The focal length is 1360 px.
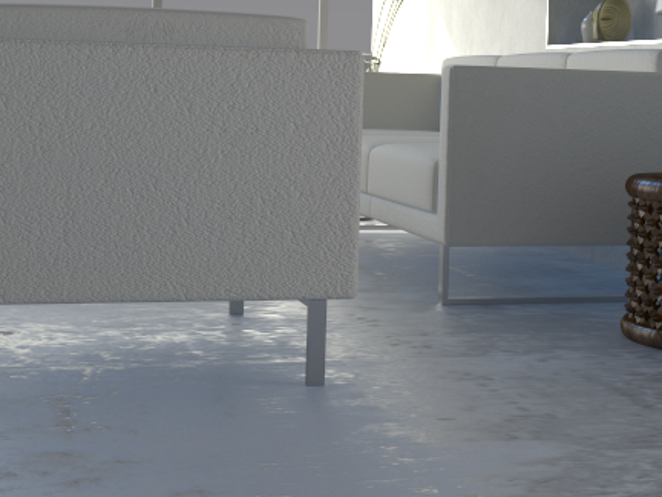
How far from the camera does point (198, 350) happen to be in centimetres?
273

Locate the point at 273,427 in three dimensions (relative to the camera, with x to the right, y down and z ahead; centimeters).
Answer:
(-9, 27, 214)

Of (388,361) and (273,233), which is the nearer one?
(273,233)

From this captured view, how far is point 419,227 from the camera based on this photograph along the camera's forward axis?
3482mm

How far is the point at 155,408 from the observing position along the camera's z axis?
88.3 inches

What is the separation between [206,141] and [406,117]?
2842 mm

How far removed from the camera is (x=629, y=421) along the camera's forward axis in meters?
2.23

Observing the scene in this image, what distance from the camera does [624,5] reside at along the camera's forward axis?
14.5ft

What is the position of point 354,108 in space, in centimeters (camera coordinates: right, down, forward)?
(4, -25, 238)

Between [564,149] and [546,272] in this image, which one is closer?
[564,149]

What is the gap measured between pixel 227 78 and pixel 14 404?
638mm

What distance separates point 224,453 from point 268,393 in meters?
0.39

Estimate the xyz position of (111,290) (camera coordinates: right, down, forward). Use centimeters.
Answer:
(-37, 7, 231)

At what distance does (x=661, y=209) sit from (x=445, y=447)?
102 cm

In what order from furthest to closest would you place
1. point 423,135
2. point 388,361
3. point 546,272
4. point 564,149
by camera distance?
1. point 423,135
2. point 546,272
3. point 564,149
4. point 388,361

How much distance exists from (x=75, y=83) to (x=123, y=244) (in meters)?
0.28

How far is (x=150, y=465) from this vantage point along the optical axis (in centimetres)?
192

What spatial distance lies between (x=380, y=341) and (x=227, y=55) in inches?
32.3

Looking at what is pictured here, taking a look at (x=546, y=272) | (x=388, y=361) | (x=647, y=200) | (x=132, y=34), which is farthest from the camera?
(x=546, y=272)

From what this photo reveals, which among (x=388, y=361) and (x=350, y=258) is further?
(x=388, y=361)

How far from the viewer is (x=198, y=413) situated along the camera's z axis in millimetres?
2219

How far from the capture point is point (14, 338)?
9.23 ft

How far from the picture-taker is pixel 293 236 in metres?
2.38
